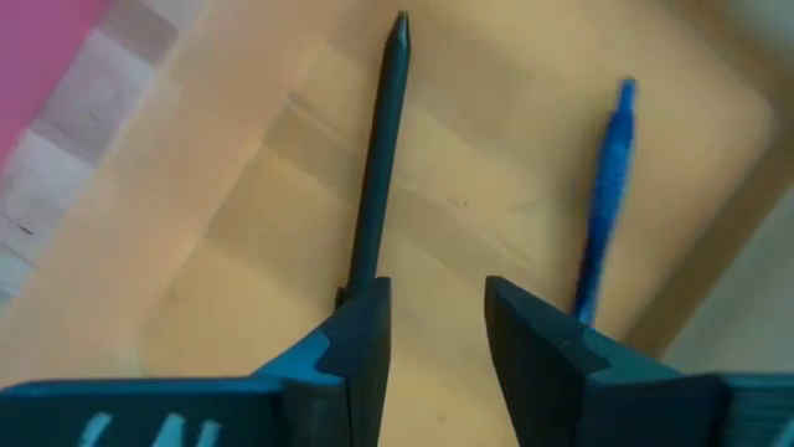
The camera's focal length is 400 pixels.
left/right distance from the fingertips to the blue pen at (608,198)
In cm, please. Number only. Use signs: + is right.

+7.3

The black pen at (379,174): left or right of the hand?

left

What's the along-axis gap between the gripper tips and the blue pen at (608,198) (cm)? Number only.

6.2

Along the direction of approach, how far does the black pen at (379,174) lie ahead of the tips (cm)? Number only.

5.4

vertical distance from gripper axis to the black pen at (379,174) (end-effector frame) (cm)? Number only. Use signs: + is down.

-2.0

